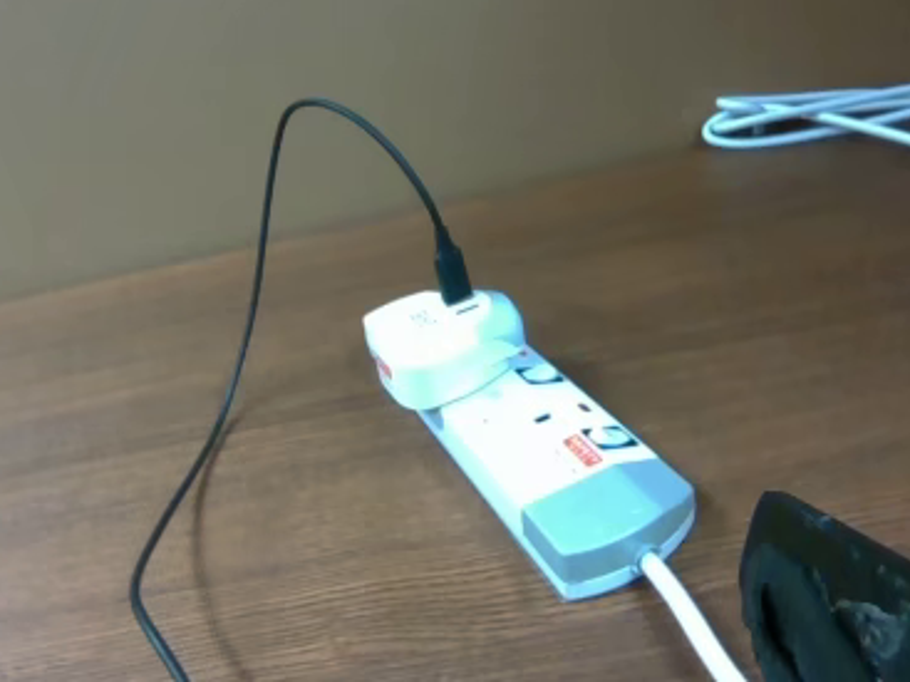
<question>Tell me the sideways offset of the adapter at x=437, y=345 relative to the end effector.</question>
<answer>4 centimetres to the right</answer>
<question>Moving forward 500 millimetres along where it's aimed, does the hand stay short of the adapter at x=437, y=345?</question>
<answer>no</answer>
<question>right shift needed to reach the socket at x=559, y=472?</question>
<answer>yes</answer>
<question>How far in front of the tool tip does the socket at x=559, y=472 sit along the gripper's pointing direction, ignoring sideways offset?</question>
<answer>18 centimetres</answer>
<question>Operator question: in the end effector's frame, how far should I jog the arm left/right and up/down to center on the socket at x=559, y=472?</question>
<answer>8 centimetres to the right, 15 centimetres down</answer>
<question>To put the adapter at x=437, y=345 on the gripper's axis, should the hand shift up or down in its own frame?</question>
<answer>down</answer>
